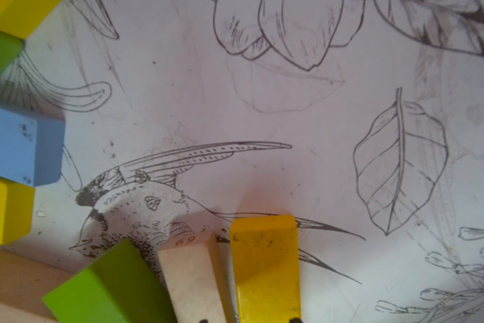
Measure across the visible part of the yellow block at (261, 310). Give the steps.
True size ≈ 2.8 cm
Edges: (238, 312), (300, 308)
Size in the image = sqrt((300 - 238)^2 + (312 - 308)^2) = 62 px
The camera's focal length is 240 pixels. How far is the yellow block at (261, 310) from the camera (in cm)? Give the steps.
Depth = focal length * true size / size in the image = 240 * 2.8 / 62 = 10.8 cm
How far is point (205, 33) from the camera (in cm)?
10.3
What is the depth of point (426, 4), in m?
0.10
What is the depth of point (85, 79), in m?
0.11
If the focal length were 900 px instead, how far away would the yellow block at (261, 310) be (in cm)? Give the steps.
Depth = focal length * true size / size in the image = 900 * 2.8 / 62 = 40.6 cm
